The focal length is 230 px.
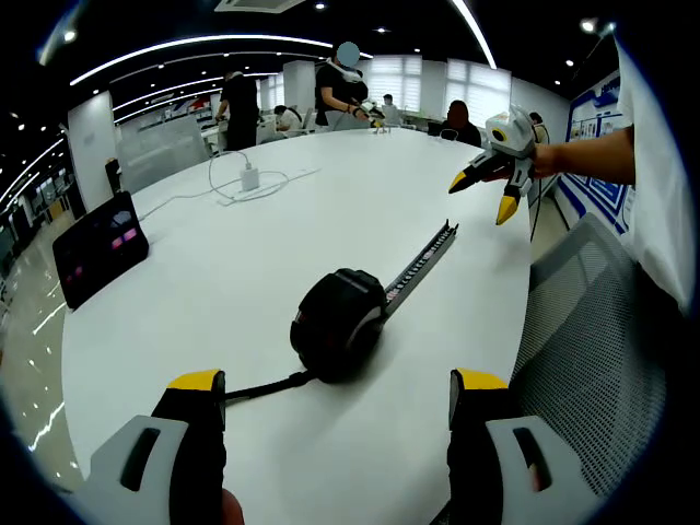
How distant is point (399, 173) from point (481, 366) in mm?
577

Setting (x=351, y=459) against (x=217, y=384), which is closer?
(x=217, y=384)

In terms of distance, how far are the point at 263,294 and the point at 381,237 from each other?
0.656ft

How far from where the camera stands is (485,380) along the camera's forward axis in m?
0.09

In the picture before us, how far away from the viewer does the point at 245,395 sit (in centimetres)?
16.6

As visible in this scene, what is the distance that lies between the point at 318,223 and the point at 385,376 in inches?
10.91

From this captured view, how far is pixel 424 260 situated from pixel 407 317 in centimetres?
9.9

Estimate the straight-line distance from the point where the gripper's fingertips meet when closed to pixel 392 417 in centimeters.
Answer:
9.1

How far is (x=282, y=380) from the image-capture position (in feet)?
0.61

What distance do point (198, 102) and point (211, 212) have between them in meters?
7.17

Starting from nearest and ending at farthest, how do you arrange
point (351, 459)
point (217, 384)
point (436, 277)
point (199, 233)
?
point (217, 384), point (351, 459), point (436, 277), point (199, 233)

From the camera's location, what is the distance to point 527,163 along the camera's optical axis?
261 mm

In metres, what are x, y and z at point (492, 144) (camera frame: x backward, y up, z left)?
(-0.291, 0.204, -0.251)

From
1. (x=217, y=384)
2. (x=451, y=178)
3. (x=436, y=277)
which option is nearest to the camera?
(x=217, y=384)

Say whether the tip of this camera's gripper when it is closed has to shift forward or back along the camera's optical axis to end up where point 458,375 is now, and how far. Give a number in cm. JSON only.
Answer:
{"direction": "back", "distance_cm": 2.2}

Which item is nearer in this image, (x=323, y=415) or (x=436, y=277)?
(x=323, y=415)

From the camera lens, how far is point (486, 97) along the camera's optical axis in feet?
10.08

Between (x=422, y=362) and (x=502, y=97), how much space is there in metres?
5.31

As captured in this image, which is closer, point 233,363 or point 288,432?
point 288,432

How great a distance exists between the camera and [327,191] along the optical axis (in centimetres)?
50.4

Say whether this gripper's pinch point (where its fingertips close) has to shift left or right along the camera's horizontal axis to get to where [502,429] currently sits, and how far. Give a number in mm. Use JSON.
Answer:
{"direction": "right", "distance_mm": 53}

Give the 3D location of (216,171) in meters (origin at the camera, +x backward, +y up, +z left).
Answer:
(-0.696, 0.343, 0.458)

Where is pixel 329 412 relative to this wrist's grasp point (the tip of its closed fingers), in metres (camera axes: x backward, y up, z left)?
(-0.051, -0.063, 0.015)

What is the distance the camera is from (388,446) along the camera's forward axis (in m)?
0.14

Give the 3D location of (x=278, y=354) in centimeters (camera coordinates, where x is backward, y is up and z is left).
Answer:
(-20.8, -8.6, 6.3)

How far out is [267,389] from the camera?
17.5cm

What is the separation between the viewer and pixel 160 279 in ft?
0.92
